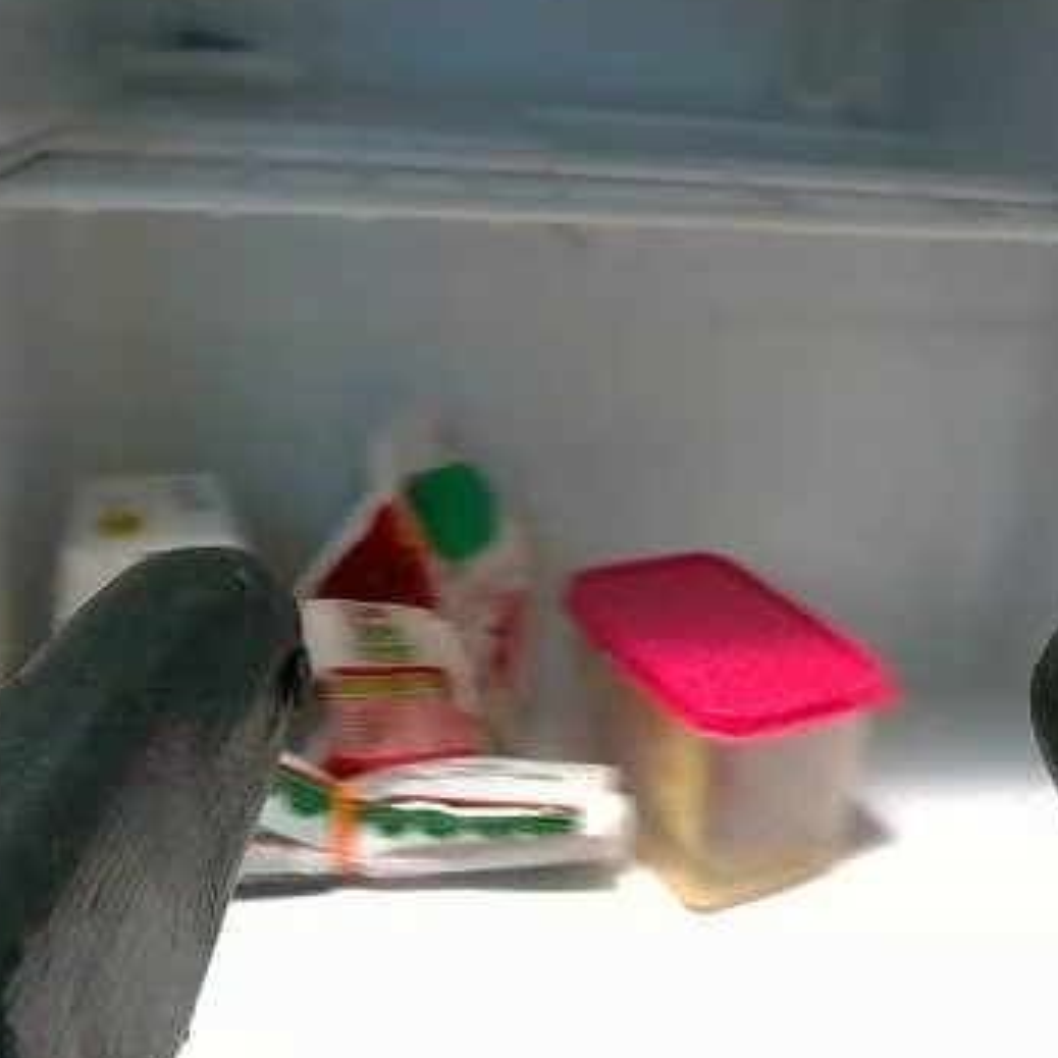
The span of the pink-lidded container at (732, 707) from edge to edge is 8.5 centimetres.
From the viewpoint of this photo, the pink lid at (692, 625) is 36.3 centimetres away.
